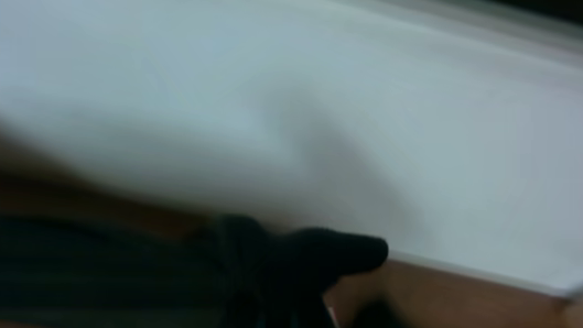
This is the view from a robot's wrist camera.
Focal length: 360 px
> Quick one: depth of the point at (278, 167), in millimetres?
The depth is 472 mm.
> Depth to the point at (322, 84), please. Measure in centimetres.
36.7 cm, roughly.
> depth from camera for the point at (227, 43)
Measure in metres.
Close to 0.343 m.
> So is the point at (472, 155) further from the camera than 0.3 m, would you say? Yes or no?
Yes
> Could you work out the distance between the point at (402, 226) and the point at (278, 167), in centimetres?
21.4 cm or so.
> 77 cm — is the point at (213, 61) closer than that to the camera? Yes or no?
Yes
